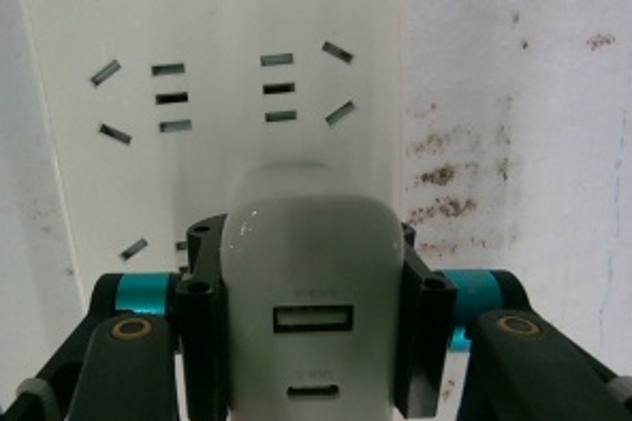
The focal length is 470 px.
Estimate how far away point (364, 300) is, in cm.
8.5
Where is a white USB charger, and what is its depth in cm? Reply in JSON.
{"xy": [312, 268], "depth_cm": 8.3}
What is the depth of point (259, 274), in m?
0.08
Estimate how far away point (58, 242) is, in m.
0.14
